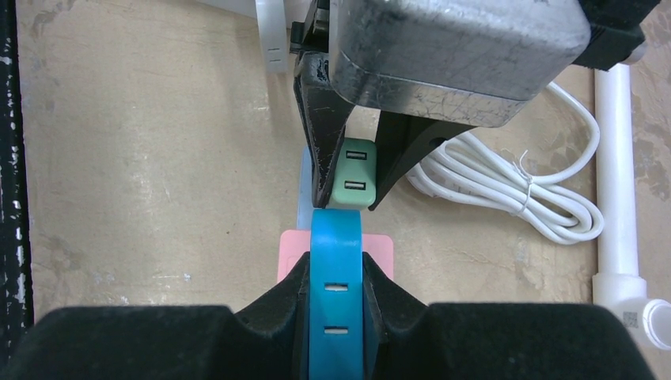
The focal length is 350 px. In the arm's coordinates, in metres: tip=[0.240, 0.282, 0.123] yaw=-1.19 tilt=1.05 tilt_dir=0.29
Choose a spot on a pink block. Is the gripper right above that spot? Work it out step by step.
Pink block: at (294, 239)
Going straight down, the gripper lands at: (315, 263)
Offset right in the picture ~ -0.018 m
Offset up in the picture ~ 0.009 m
Picture right, in the arm's axes = (cos(yaw), sin(yaw)) = (cos(-1.19), sin(-1.19)) = (0.372, -0.928)
Picture up, in the arm's axes = (-sin(yaw), cos(yaw)) = (0.928, 0.372)
Move = offset right * picture right + offset up * picture up = -0.018 * (0.372, -0.928) + 0.009 * (0.928, 0.372) = (0.002, 0.020) m
New position = tip + move = (0.240, 0.282) + (0.002, 0.020) = (0.242, 0.302) m
Distance to move = sqrt(0.002**2 + 0.020**2) = 0.02010 m
Lined up (within 0.02 m)? 0.02010 >= 0.02, so no
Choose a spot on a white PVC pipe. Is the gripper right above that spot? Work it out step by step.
White PVC pipe: at (618, 285)
Going straight down, the gripper lands at: (315, 263)
Offset right in the picture ~ 0.228 m
Offset up in the picture ~ -0.017 m
Picture right, in the arm's axes = (cos(yaw), sin(yaw)) = (cos(-1.19), sin(-1.19)) = (0.372, -0.928)
Picture up, in the arm's axes = (-sin(yaw), cos(yaw)) = (0.928, 0.372)
Move = offset right * picture right + offset up * picture up = 0.228 * (0.372, -0.928) + (-0.017) * (0.928, 0.372) = (0.069, -0.218) m
New position = tip + move = (0.240, 0.282) + (0.069, -0.218) = (0.309, 0.064) m
Distance to move = sqrt(0.069**2 + (-0.218)**2) = 0.229 m
Lined up (within 0.02 m)? 0.229 >= 0.02, so no
